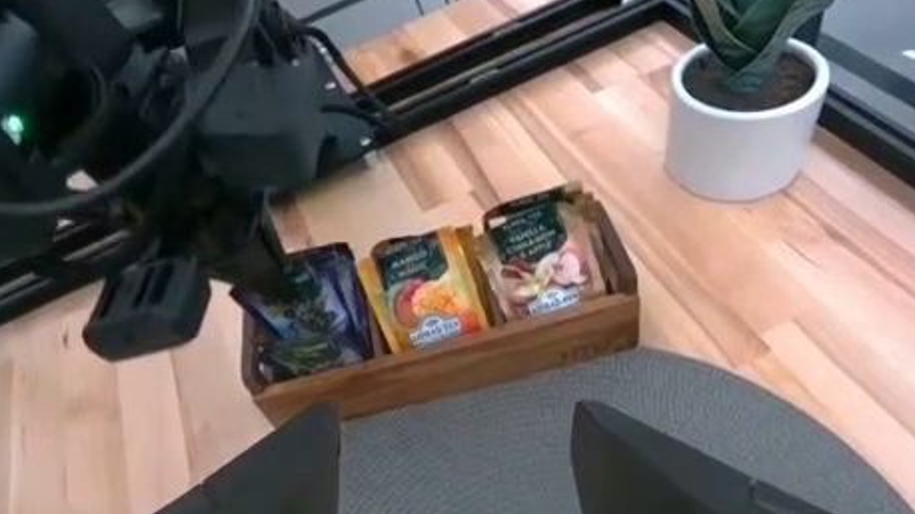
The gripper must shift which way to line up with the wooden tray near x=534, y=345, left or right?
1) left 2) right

2)

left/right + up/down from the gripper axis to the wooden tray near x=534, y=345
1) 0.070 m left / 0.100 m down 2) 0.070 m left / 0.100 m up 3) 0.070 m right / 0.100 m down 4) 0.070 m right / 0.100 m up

3)

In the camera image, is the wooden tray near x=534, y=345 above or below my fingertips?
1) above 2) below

1)

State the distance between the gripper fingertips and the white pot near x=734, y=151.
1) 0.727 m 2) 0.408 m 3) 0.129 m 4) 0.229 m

2)

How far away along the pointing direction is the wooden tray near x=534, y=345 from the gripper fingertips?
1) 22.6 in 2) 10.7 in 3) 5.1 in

2)

